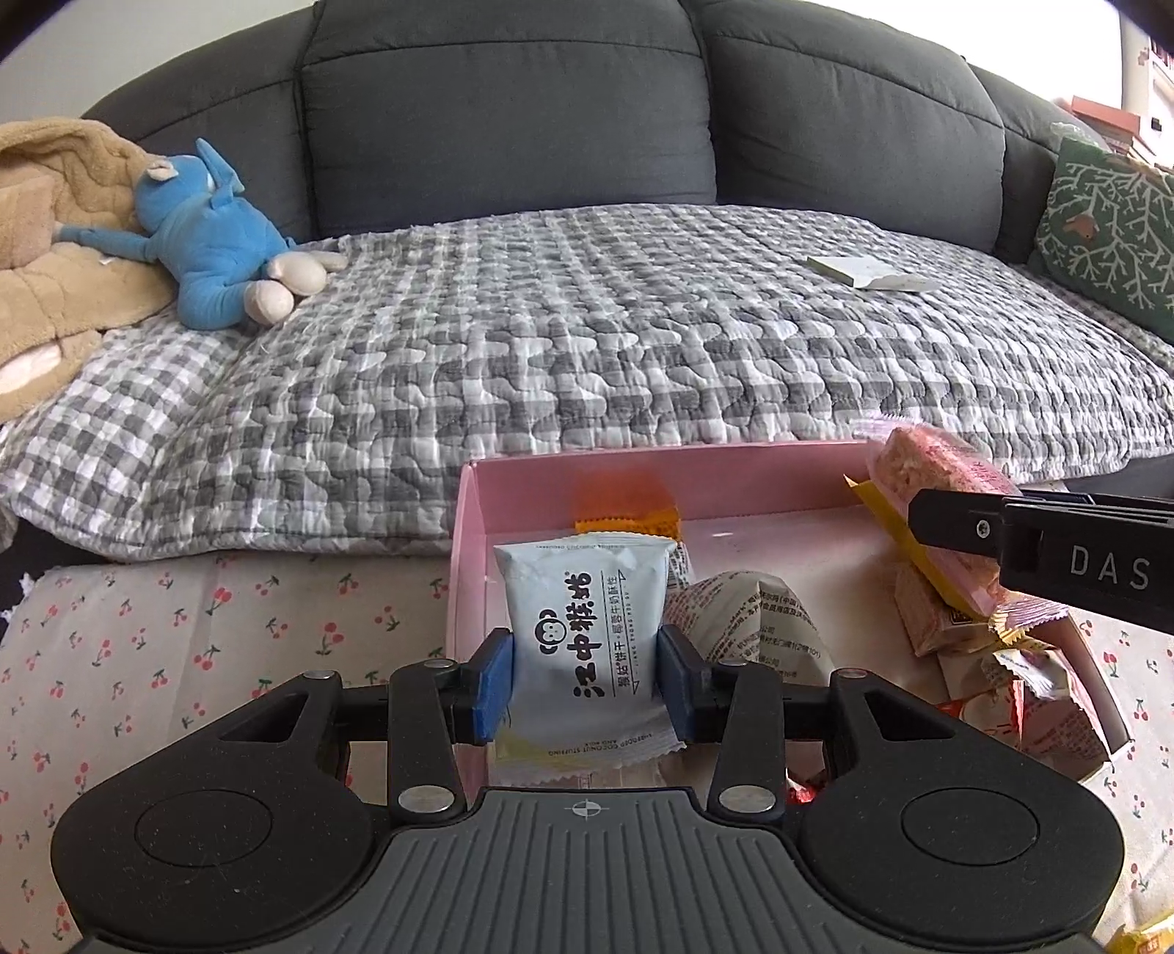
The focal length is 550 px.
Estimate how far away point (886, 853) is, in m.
0.046
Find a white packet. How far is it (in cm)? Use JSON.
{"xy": [585, 601], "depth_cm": 14.5}
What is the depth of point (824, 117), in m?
0.590
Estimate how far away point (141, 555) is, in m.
0.244
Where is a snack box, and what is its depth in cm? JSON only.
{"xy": [772, 508], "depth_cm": 27.2}
